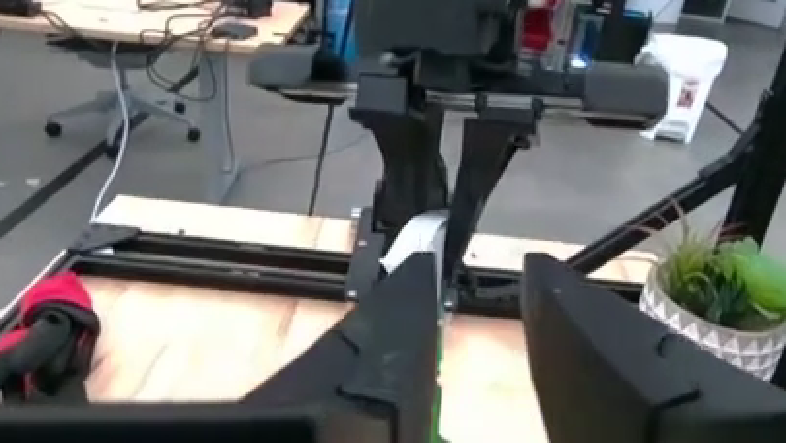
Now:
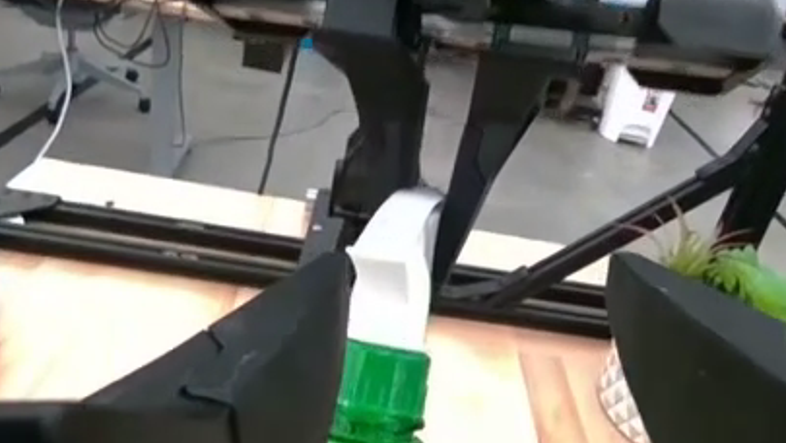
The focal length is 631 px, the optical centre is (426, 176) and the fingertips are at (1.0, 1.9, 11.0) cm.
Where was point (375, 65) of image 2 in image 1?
[394, 129]
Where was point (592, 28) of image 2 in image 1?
[547, 92]
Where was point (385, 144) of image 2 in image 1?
[402, 182]
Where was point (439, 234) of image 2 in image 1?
[445, 249]
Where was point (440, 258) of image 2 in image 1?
[447, 268]
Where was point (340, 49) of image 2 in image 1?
[368, 120]
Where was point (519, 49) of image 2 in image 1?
[493, 111]
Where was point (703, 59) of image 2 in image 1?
[624, 112]
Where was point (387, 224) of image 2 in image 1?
[407, 243]
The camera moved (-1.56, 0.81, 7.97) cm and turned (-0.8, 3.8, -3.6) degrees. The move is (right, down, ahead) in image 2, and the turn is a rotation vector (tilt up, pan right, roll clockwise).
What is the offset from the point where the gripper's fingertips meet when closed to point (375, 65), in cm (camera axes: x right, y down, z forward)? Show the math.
Match in image 1: (394, 129)
Lens distortion: small
Without the rotation = (394, 129) rotated by (0.8, -3.8, 3.6) degrees = (355, 117)
Disparity in y = 117 - 65 = 52 px
Pixels from centre = 117 - 176 = -59 px
Depth = (focal length · move down - pixels from centre · move ahead) / disparity = (631 · 0.81 - (-59) · 7.97) / 52 = (511.11 - (-470.23)) / 52 = 981.34 / 52 = 18.9 cm
Right of the camera = (x - centre x) · depth / focal length = (375 - 426) · 18.9 / 631 = -1.5 cm
Down from the camera = (y - centre y) · depth / focal length = (65 - 176) · 18.9 / 631 = -3.3 cm
From the fingertips = (right, down, depth) - fingertips = (-1.5, -3.3, 18.9) - (1.0, 1.9, 11.0) = (-2.5, -5.2, 7.9) cm
Between the fingers? no
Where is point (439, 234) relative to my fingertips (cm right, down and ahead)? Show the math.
Match in image 1: (445, 249)
Lens distortion: small
Without the rotation = (445, 249) rotated by (0.8, -3.8, 3.6) degrees = (399, 240)
Disparity in x = 399 - 439 = -40 px
Pixels from centre = 399 - 426 = -27 px
Depth = (focal length · move right - pixels from centre · move ahead) / disparity = (631 · (-1.56) - (-27) · 7.97) / (-40) = (-984.36 - (-215.19)) / (-40) = -769.17 / (-40) = 19.2 cm
Right of the camera = (x - centre x) · depth / focal length = (439 - 426) · 19.2 / 631 = 0.4 cm
Down from the camera = (y - centre y) · depth / focal length = (234 - 176) · 19.2 / 631 = 1.8 cm
From the fingertips = (right, down, depth) - fingertips = (0.4, 1.8, 19.2) - (1.0, 1.9, 11.0) = (-0.6, -0.1, 8.2) cm
Between the fingers? no
